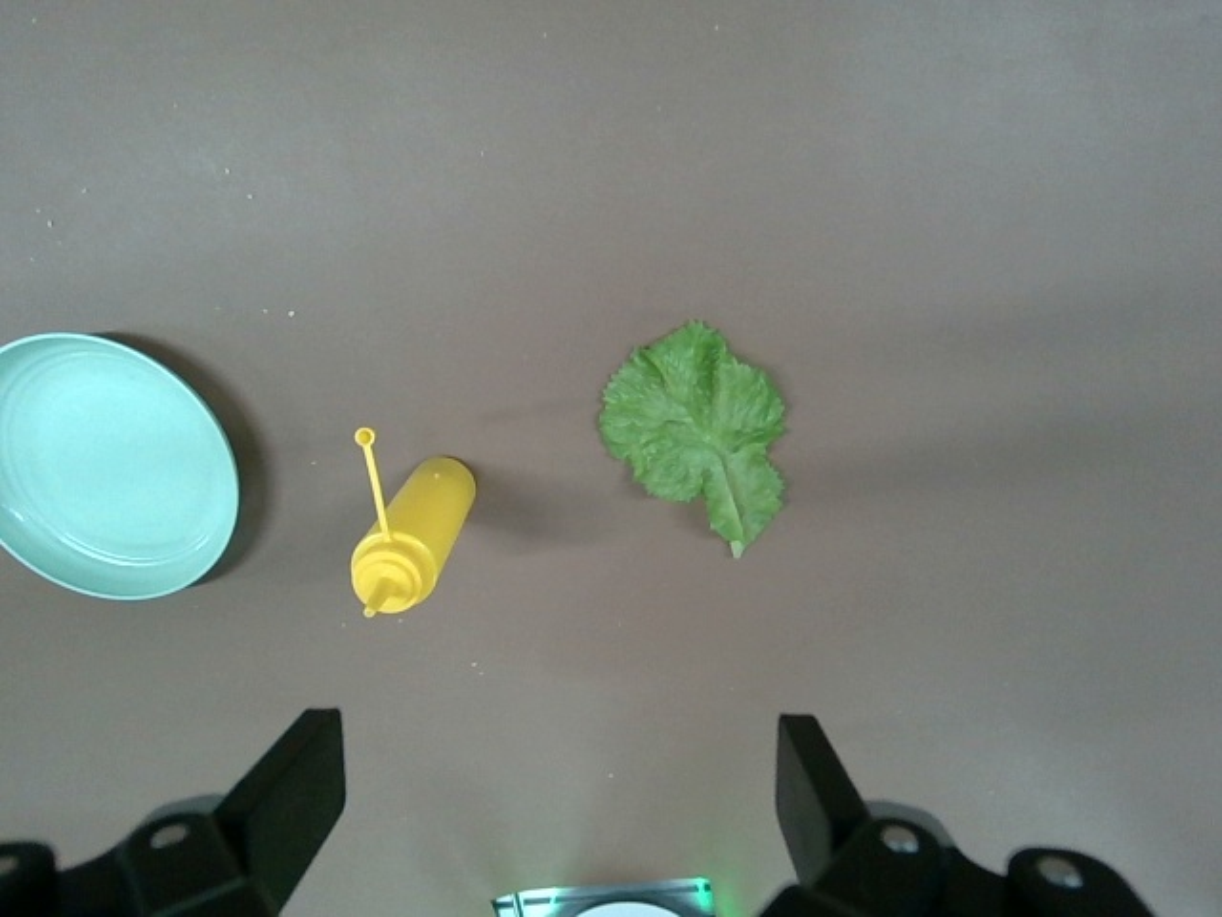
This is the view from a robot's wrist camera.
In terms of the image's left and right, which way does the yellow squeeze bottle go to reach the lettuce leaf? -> Right
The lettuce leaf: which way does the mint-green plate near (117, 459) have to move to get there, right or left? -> Right
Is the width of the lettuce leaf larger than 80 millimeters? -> Yes
